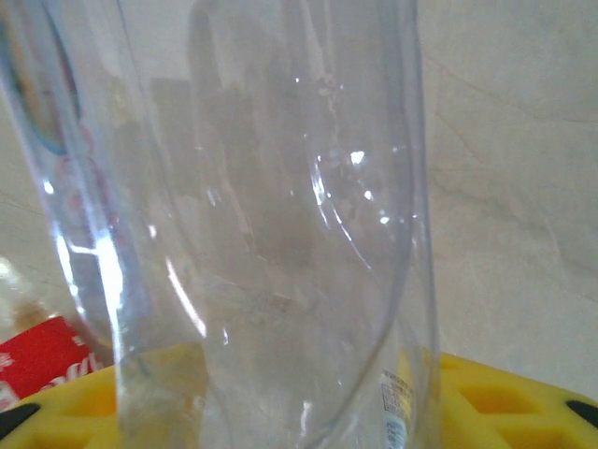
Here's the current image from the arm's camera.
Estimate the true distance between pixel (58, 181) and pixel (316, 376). 138 millimetres
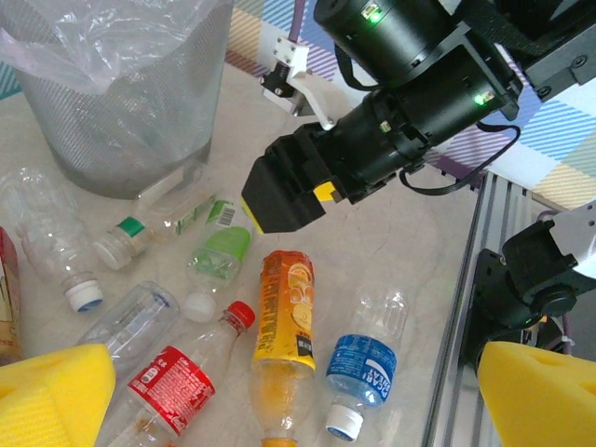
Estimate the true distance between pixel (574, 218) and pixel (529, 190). 363 millimetres
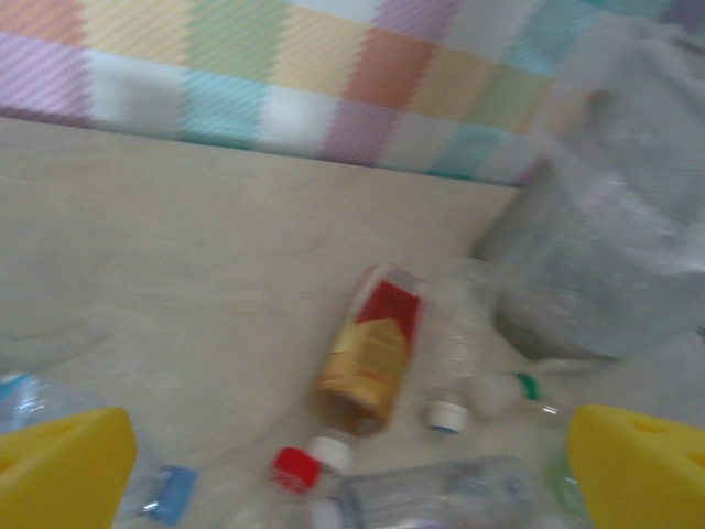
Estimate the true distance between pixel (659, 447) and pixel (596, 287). 374 millimetres
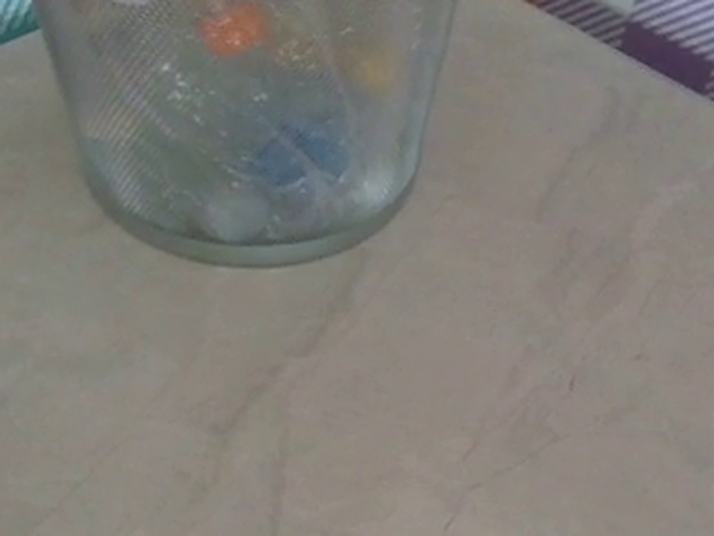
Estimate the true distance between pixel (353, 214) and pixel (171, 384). 145 millimetres
